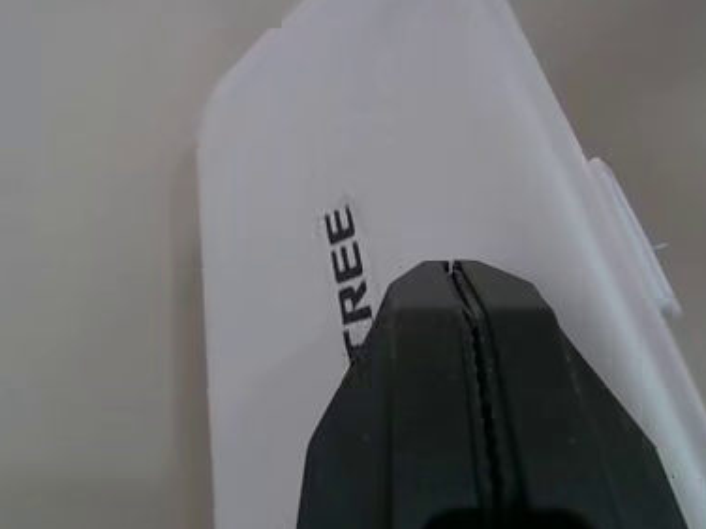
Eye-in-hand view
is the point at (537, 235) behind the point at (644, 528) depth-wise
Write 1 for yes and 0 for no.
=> 1
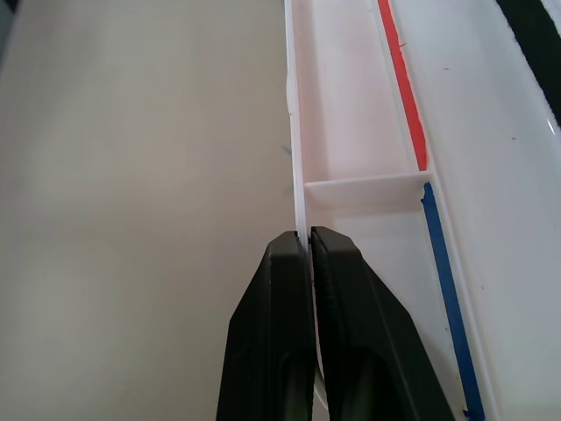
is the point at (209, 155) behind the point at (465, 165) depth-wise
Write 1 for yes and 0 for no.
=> 1
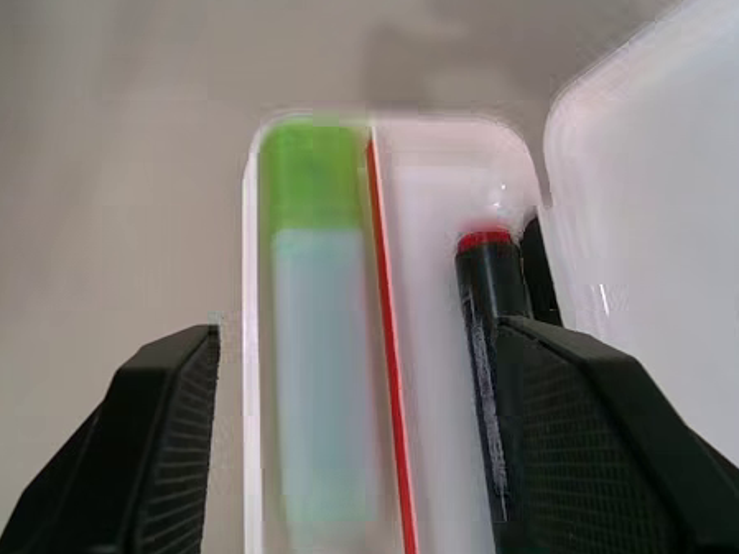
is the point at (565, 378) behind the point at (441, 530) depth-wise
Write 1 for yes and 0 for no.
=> 0
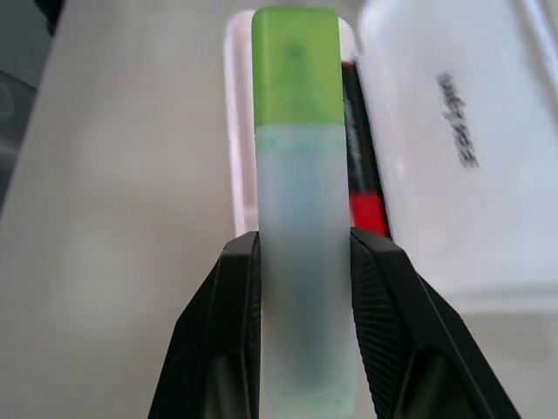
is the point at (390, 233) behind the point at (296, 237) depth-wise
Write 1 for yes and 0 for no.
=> 1
